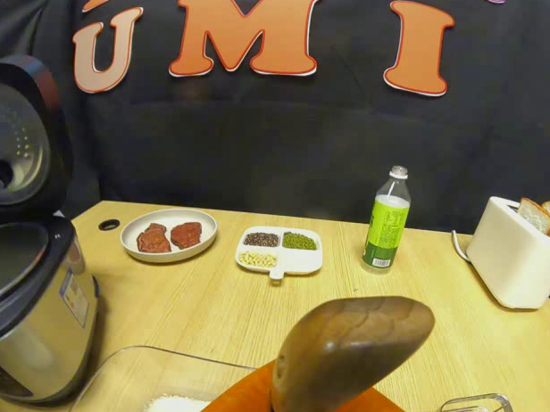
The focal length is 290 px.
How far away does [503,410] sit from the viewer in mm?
164

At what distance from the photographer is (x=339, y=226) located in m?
0.680

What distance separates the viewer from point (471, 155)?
60.6 cm

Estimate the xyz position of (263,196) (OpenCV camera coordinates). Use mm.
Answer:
(-30, -29, 756)

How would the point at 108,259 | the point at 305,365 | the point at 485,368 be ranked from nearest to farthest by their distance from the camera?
1. the point at 305,365
2. the point at 485,368
3. the point at 108,259

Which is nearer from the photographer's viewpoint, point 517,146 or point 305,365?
point 305,365

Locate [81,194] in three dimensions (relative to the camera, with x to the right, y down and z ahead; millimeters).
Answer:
(-691, -66, 852)

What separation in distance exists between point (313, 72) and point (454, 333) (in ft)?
2.127

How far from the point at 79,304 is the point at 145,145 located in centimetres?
58.3

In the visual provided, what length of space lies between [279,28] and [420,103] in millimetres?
383

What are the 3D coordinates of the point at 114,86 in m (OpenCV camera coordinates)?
(-0.464, -0.405, 0.662)

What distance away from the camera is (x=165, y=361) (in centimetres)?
28.5

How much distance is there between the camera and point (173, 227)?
0.612 meters

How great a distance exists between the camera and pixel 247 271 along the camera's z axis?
19.24 inches

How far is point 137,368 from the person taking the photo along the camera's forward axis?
0.266m

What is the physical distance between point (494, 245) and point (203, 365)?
54.2 cm

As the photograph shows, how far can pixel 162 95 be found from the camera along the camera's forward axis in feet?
2.180

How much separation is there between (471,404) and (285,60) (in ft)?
2.573

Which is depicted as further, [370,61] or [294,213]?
[294,213]

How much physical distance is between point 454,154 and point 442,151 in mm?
36

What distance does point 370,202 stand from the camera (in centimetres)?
71.6

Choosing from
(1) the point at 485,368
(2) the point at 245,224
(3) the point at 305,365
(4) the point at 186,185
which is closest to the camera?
(3) the point at 305,365

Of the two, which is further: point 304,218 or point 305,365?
point 304,218
